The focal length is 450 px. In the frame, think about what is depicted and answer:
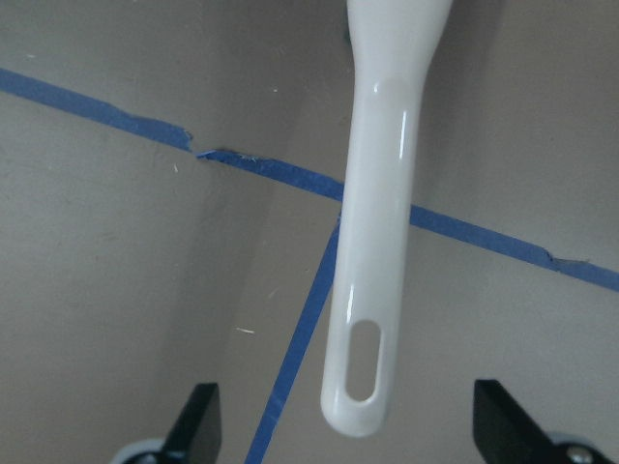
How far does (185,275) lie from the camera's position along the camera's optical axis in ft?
0.771

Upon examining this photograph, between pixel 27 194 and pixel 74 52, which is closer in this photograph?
pixel 74 52

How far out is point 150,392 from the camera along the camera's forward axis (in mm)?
258

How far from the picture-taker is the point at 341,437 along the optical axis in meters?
0.269

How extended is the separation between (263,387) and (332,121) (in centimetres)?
15.4

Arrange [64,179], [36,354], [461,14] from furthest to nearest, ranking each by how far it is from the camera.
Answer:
[36,354]
[64,179]
[461,14]

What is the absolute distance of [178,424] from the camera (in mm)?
118

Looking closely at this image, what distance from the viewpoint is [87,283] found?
23.6 cm

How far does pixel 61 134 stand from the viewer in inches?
8.32

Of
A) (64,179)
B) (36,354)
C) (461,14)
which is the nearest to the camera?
(461,14)

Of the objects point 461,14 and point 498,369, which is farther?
point 498,369

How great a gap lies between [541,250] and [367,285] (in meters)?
0.130

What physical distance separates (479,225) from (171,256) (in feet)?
0.520

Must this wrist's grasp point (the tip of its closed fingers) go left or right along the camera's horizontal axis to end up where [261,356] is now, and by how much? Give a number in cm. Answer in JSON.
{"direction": "left", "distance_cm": 4.1}

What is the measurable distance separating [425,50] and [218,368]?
196mm

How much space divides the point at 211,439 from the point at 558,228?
7.70 inches

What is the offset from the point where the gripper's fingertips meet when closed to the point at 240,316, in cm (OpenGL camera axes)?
(-5.1, 1.3, -8.3)

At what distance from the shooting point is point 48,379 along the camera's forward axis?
0.255 m

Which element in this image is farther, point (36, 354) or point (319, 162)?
point (36, 354)

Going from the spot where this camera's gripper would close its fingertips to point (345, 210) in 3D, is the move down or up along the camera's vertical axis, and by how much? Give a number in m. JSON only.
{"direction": "up", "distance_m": 0.067}

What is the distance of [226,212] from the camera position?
224 mm

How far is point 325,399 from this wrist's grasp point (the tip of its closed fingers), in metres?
0.008

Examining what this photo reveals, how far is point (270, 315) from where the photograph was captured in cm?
24.3

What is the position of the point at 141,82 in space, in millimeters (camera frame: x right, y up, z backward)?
(-79, 67, -204)

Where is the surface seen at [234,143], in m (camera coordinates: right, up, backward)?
(-0.038, 0.041, -0.213)

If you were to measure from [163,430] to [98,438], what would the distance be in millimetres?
41

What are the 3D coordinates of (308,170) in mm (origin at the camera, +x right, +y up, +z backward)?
(-3, 29, -218)
